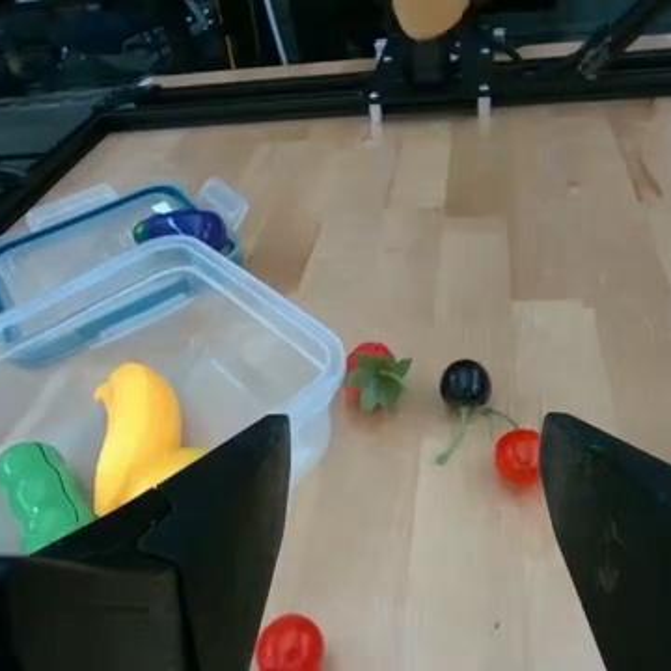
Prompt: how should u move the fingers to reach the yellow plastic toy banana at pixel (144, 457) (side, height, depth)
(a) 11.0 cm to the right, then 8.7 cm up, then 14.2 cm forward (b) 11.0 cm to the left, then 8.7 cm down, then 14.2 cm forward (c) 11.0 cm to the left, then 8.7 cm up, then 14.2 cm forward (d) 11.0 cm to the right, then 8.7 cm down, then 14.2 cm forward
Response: b

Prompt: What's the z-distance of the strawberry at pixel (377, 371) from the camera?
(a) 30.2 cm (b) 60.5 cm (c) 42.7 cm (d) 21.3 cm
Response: a

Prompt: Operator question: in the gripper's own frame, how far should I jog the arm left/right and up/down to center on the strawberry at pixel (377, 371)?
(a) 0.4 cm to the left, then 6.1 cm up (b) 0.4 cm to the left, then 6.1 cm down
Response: b

